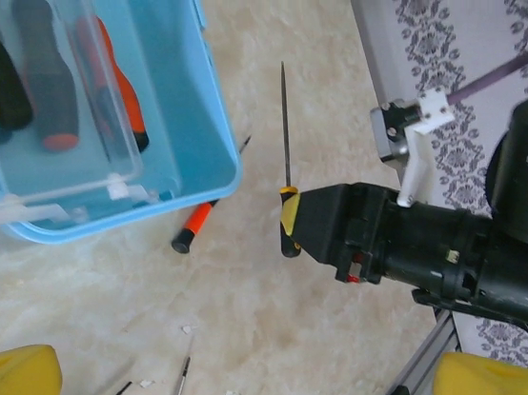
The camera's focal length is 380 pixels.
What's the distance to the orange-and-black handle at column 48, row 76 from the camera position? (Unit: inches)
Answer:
9.3 inches
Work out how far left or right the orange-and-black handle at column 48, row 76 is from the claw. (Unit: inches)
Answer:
Left by 5.0 inches
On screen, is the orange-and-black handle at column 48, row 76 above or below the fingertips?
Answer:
Above
